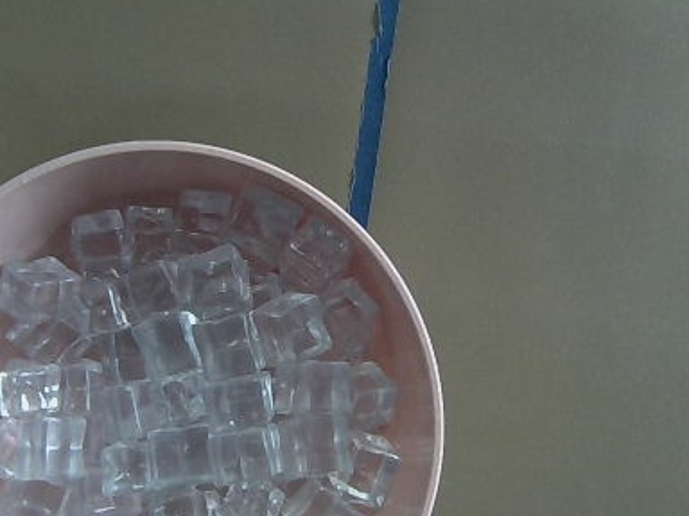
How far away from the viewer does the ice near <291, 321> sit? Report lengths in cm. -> About 33.1cm.
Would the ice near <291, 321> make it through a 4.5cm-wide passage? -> Yes
